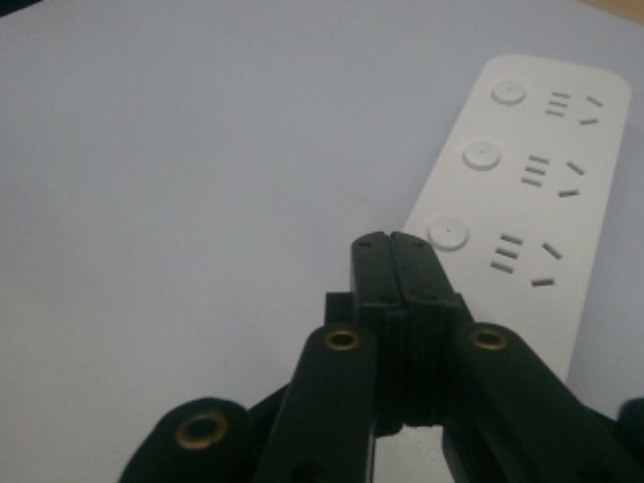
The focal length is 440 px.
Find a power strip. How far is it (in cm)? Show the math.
Location: (508, 214)
Edge pixels: (426, 189), (601, 228)
Apparent size = sqrt((601 - 426)^2 + (228 - 189)^2) = 179 px
Real size ≈ 6.3 cm
Distance = focal length * real size / apparent size = 440 * 6.3 / 179 = 15.5 cm
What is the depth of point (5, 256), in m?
0.218
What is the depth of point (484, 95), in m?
0.197
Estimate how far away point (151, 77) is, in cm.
28.8
